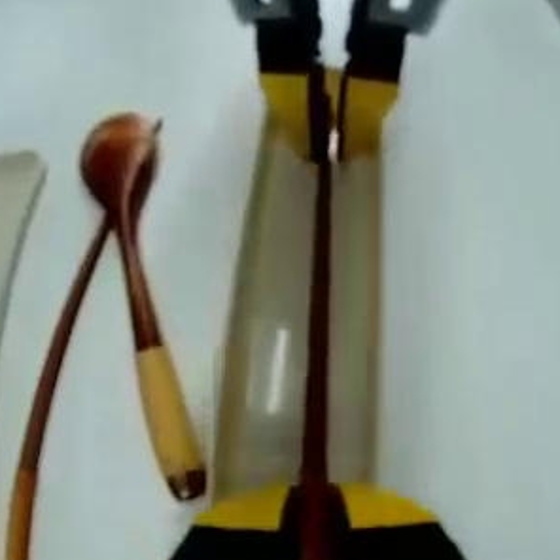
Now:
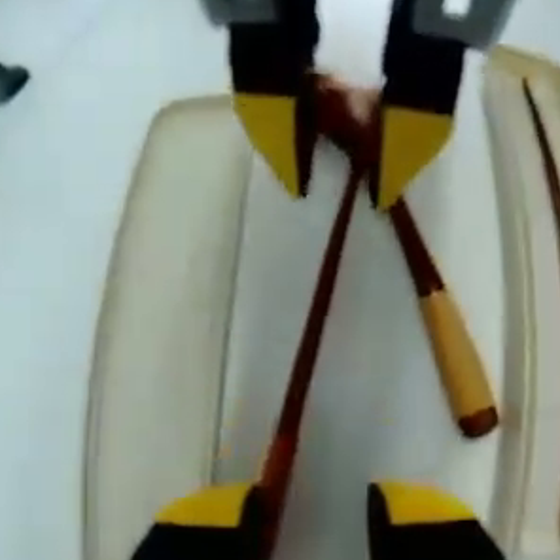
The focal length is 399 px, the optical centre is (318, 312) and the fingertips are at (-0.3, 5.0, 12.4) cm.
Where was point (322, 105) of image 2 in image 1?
[97, 155]
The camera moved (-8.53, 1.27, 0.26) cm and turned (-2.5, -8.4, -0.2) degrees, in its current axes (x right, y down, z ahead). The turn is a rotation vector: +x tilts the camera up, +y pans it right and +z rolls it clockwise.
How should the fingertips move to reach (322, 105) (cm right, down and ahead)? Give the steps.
In image 1: (97, 155)
Lens distortion: too large to triangulate
Depth ≈ 16.8 cm
Right of the camera ≈ 0.2 cm
Down from the camera ≈ -9.7 cm
Offset = (right, down, depth) - fingertips = (0.2, -9.7, 16.8) - (-0.3, 5.0, 12.4) = (0.5, -14.7, 4.4) cm
Between the fingers? no
